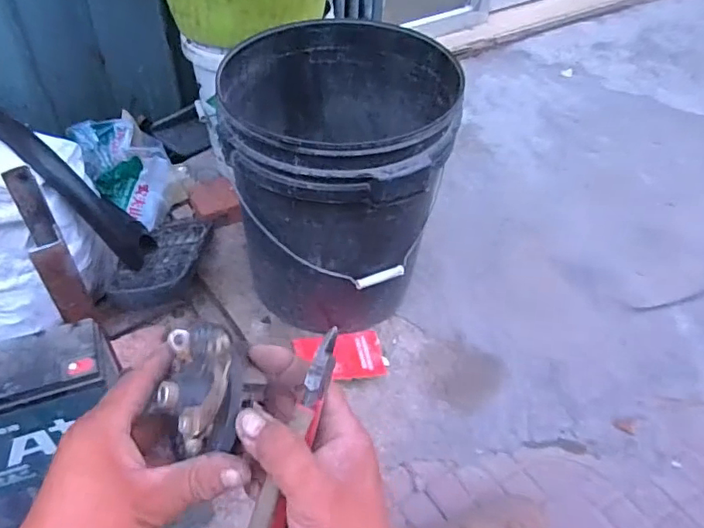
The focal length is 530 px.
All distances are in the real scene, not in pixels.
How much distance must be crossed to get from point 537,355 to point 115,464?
2.657 feet

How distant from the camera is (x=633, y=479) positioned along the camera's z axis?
0.876 meters

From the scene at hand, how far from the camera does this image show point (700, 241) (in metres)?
1.223

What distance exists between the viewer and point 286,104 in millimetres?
967

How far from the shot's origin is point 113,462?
291 mm

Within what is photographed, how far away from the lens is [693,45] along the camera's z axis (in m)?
1.849

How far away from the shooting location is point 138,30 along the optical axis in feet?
3.506

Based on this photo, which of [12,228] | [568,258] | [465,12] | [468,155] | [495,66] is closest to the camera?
[12,228]

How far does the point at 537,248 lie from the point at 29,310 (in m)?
0.938

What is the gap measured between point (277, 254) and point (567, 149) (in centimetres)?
91.9

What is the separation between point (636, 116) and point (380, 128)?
3.036ft

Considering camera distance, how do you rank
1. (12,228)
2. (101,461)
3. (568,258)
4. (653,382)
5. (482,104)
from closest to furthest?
(101,461)
(12,228)
(653,382)
(568,258)
(482,104)

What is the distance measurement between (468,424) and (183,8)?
83.2 centimetres

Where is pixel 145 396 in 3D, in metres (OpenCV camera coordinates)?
(-0.136, 0.087, 0.333)

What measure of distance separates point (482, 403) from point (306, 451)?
661 mm

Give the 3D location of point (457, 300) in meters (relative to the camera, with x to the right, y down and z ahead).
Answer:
(0.187, 0.066, 1.010)

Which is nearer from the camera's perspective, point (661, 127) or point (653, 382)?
point (653, 382)

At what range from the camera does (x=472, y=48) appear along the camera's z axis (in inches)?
71.01

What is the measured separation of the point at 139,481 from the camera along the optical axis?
0.291 m

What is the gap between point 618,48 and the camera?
1839 millimetres

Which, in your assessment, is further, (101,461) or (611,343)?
(611,343)

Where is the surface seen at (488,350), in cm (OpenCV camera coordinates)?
(22.8, 14.8, 95.4)

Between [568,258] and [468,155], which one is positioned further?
[468,155]
